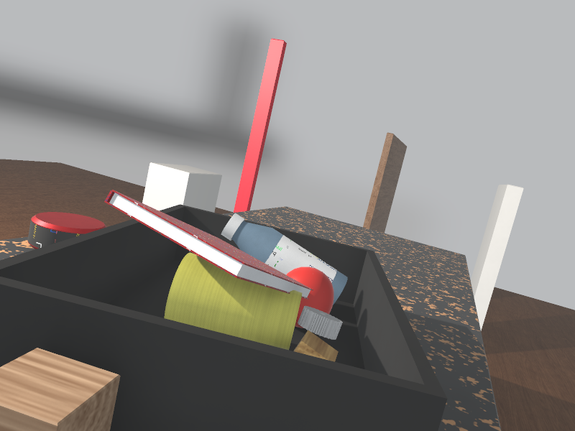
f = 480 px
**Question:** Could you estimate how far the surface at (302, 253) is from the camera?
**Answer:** 21.3 inches

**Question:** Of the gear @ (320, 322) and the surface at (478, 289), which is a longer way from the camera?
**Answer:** the surface at (478, 289)

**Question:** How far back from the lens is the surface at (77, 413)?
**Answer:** 8.1 inches

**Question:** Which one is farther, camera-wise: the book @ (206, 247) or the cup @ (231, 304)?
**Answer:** the cup

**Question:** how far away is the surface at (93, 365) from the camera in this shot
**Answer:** 9.9 inches

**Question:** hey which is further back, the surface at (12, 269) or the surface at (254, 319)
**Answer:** the surface at (254, 319)

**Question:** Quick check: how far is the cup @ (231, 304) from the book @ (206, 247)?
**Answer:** 3.5 inches

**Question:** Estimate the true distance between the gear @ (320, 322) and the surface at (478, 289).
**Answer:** 91.3 inches

